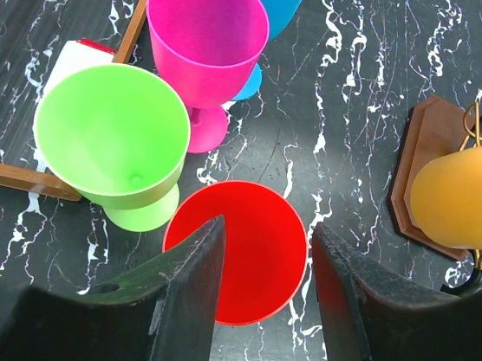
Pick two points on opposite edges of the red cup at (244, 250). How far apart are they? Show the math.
Physical span ≈ 8.3 cm
Edges: (199, 190), (284, 305)
Span in the image = √((284 − 199)² + (305 − 190)²) = 143 px
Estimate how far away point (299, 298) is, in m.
0.36
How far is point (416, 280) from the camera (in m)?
0.40
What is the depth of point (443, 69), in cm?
51.3
